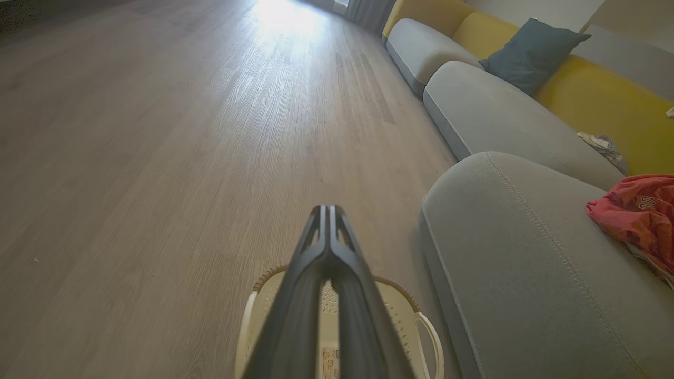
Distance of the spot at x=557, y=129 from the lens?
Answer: Roughly 101 centimeters
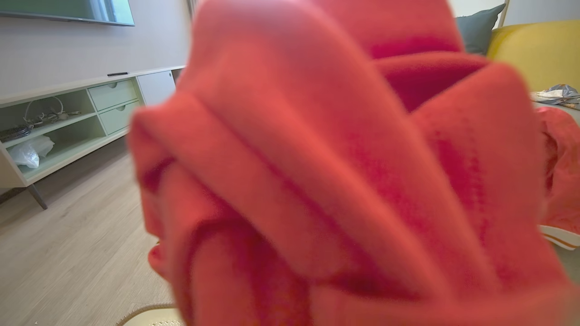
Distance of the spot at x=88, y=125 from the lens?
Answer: Roughly 129 centimeters
